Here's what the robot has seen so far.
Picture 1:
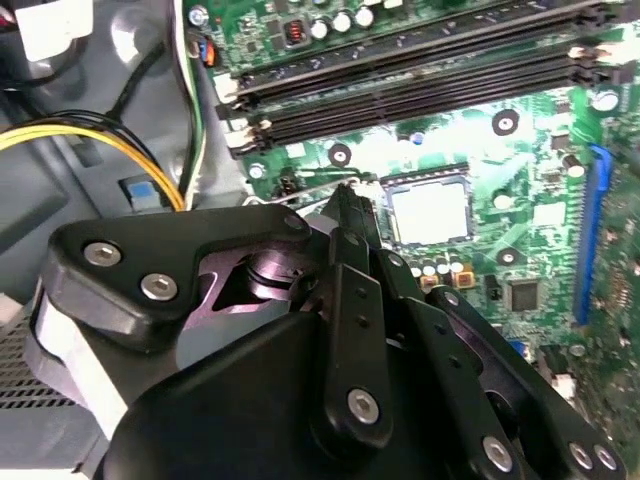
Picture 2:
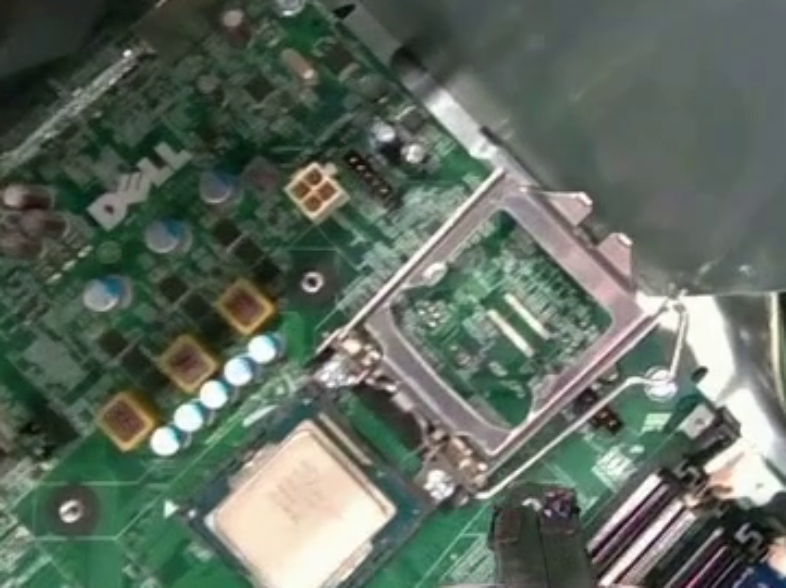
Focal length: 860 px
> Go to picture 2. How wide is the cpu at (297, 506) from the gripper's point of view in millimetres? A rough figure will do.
34 millimetres
